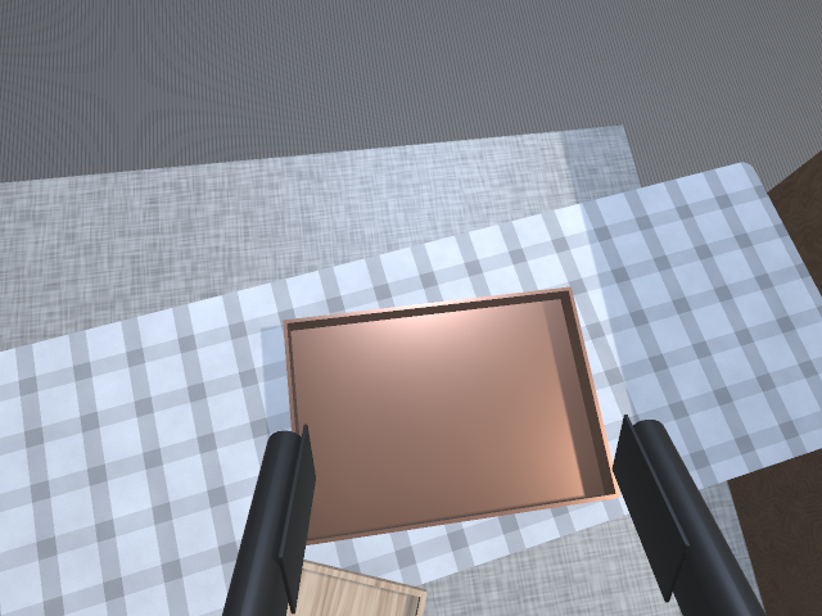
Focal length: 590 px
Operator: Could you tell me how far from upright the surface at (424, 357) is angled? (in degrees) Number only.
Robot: 90
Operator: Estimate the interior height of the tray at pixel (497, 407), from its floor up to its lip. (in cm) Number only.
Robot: 2.2
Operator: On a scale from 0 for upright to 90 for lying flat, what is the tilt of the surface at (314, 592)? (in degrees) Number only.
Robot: 90
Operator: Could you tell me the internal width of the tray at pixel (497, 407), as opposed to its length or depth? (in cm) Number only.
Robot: 15.9
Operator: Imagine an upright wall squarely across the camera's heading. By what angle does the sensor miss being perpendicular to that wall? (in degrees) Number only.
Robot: 18
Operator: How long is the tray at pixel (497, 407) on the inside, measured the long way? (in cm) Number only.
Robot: 22.7
